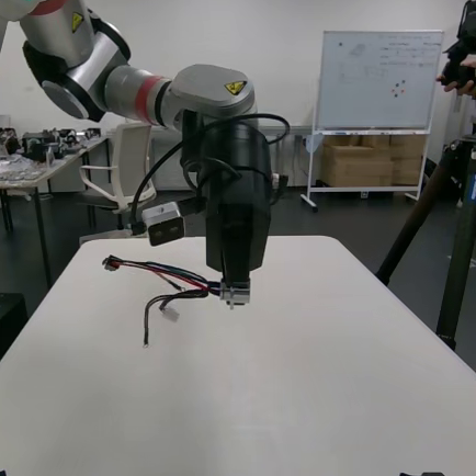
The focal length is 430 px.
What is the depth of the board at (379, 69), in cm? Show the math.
Actual span ≈ 82.7 cm
Opposite edges: (379, 32), (379, 127)
Span in the image = 127 − 32 = 95 px
Depth = focal length × actual span ÷ span in the image = 430 × 82.7 ÷ 95 = 374.3 cm
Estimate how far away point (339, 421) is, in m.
0.53
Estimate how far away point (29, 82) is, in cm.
458.6
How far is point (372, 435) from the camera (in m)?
0.51
